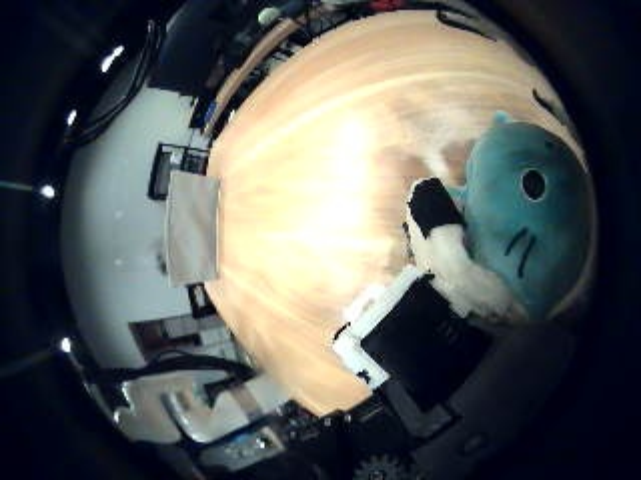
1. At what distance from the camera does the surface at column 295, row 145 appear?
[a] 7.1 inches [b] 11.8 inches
[a]
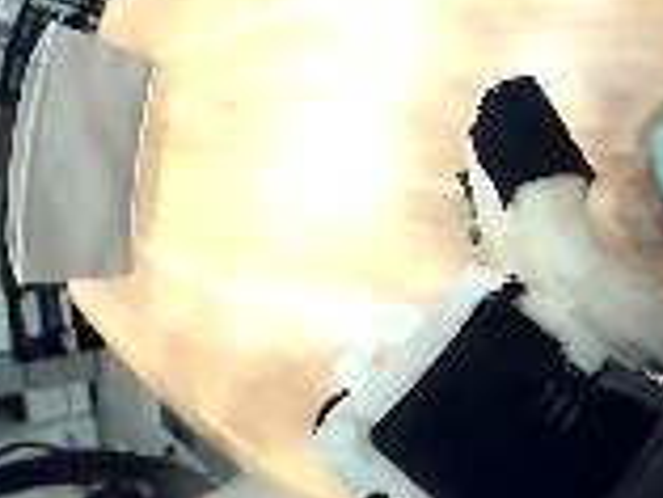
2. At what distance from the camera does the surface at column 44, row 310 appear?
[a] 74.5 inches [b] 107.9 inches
[a]
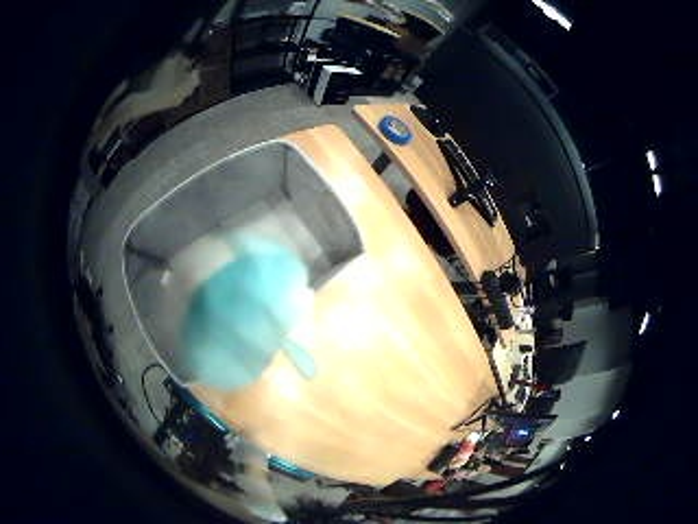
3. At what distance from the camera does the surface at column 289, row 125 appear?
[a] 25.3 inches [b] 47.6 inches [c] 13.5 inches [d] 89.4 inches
[b]
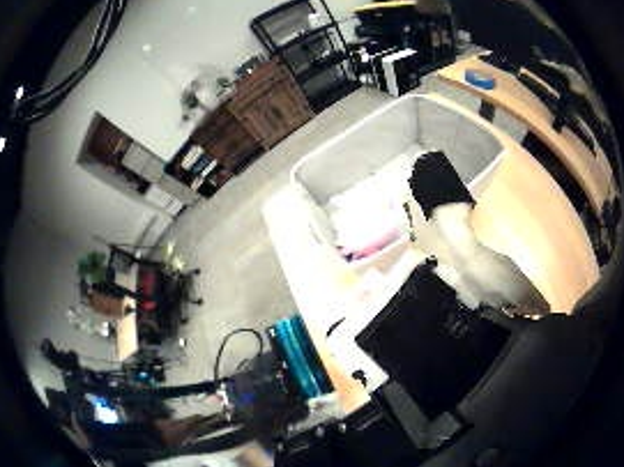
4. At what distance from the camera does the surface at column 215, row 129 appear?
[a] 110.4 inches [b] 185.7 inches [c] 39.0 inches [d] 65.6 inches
[d]
